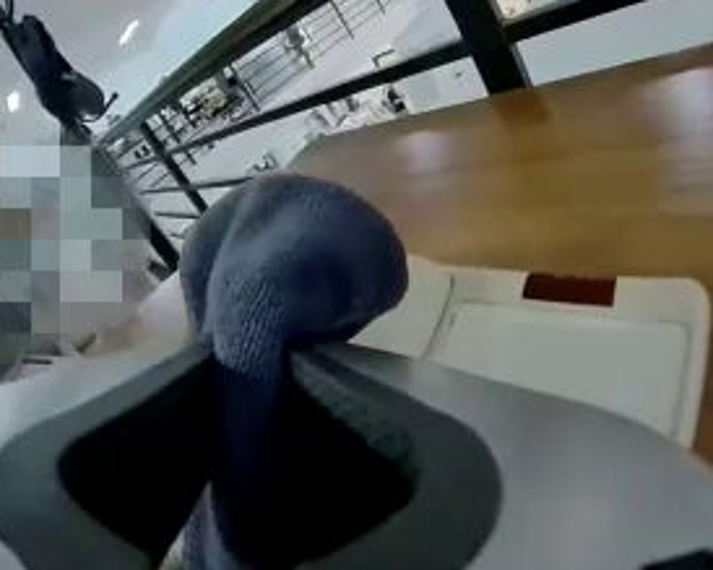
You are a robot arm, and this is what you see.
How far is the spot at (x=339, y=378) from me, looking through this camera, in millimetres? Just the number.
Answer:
90
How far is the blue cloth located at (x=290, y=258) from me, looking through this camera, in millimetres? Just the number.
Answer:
103
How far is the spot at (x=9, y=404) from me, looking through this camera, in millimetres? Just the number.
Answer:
62
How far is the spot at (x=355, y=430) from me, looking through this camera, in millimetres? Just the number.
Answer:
87
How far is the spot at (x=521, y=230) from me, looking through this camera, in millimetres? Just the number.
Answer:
321
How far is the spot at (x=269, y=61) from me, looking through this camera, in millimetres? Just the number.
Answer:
5467
